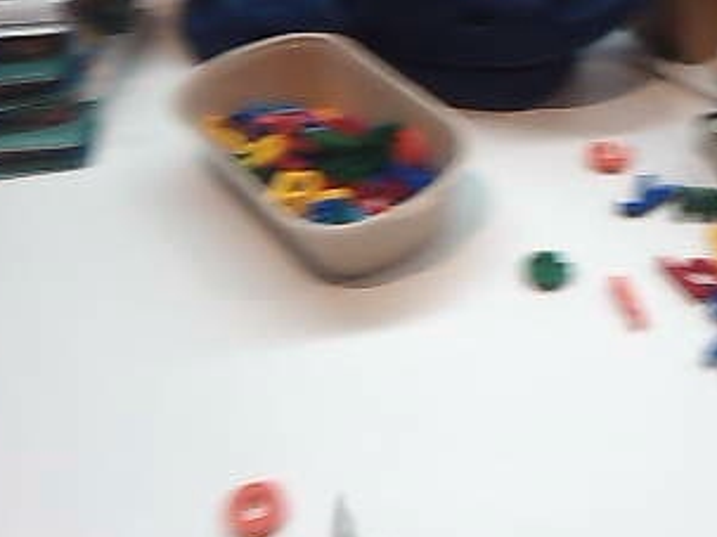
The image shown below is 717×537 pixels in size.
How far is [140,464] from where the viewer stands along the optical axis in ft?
1.605

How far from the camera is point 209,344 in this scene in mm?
537

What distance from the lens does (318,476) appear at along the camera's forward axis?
18.50 inches

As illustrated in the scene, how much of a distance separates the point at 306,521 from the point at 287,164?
0.221 m

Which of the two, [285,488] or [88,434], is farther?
[88,434]

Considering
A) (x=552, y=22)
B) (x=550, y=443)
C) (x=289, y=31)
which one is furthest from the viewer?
(x=289, y=31)

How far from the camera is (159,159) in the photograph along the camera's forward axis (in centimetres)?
65.6

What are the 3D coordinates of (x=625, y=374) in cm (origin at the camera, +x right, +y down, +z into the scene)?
(12.1, 4.8, 48.3)

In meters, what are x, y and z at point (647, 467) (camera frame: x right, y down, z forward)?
(0.119, 0.082, 0.446)

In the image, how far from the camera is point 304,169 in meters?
0.605

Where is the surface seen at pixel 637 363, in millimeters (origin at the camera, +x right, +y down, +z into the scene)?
(127, 43, 487)

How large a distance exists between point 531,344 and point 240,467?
142 millimetres

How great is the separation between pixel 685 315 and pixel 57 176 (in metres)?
0.374

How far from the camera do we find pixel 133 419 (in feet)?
1.672

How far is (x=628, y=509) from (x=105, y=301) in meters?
0.285

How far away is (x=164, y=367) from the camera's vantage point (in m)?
0.529

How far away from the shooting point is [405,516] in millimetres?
448

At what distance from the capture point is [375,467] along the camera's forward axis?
468 mm

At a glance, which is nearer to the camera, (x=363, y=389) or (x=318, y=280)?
(x=363, y=389)

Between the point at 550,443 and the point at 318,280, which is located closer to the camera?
the point at 550,443

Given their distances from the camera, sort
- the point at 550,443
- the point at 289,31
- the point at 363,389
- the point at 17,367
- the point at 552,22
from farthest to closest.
the point at 289,31 > the point at 552,22 > the point at 17,367 > the point at 363,389 > the point at 550,443

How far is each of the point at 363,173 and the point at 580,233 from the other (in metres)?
0.125

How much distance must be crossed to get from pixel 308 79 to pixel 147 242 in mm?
140
